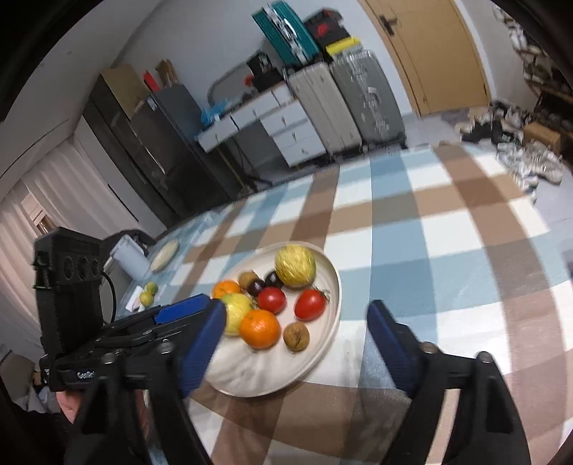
<question>Please give distance of the surface at [406, 94] from the surface at [350, 195]. Answer in cm. Tell me briefly.</question>
<answer>approx 214.5 cm</answer>
<question>Please give distance of the surface at [155, 234] from the surface at [293, 184]. Answer in cm. Tell me briefly.</question>
<answer>approx 324.1 cm</answer>
<question>Please give distance of the surface at [407, 333] from the surface at [304, 125]. Answer in cm. Tell me briefly.</question>
<answer>approx 180.5 cm</answer>
<question>Quick one: how much further out is the surface at [155, 234] than the surface at [407, 333]? Answer in cm. Tell me briefly.</question>
<answer>Looks like 283.5 cm.</answer>
<question>Checking: how far is the surface at [304, 125] from my camera right now? Answer in cm. Tell me briefly.</question>
<answer>157.1 cm, roughly.</answer>
